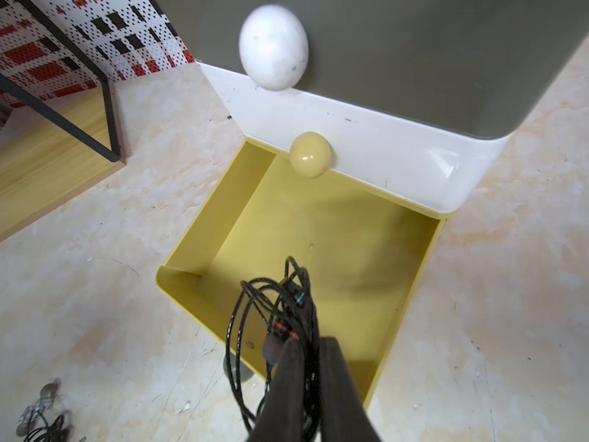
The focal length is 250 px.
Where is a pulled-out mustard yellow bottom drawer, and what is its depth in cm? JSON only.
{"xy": [362, 243], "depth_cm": 24.4}
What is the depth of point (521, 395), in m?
0.183
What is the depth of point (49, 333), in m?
0.293
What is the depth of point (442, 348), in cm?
20.3
